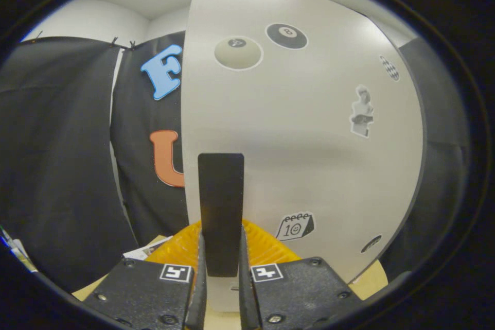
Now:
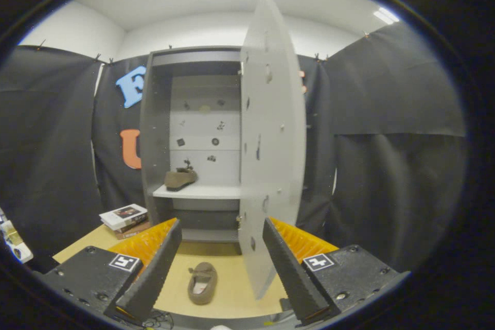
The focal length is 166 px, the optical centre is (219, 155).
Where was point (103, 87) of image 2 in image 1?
[123, 77]
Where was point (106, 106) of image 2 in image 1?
[129, 101]
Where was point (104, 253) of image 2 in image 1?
on the gripper
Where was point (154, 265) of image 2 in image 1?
on the gripper
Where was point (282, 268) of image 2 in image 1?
on the gripper
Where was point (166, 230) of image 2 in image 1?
moved
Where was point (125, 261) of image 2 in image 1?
on the gripper
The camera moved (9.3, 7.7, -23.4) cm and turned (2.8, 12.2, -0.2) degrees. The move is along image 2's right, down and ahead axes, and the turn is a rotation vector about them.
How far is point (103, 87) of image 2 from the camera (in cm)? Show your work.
In image 1: (123, 77)
Lens distortion: too large to triangulate
Depth ≈ 93.5 cm
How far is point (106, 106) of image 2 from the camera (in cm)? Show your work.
In image 1: (129, 101)
Lens distortion: too large to triangulate
Depth ≈ 95.5 cm
